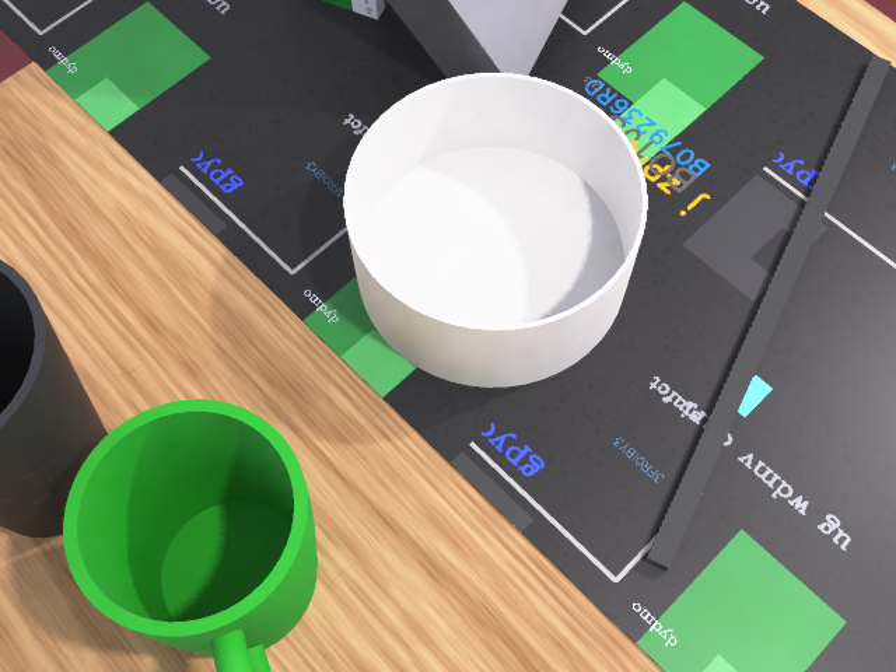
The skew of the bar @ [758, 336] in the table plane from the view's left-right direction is 62°.
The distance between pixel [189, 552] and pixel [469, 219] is 17.2 cm.
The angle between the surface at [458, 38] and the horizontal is 90°.
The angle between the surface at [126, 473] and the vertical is 3°.
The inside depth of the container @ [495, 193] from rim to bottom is 4.6 cm.
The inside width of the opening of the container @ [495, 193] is 10.8 cm.
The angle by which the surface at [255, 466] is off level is 85°.
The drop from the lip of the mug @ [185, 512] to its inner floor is 7.5 cm.
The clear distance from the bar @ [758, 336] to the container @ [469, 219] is 4.9 cm.
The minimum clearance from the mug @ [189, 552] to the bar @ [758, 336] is 11.7 cm.
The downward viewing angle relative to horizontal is 65°.
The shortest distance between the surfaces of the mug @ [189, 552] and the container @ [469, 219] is 6.8 cm.
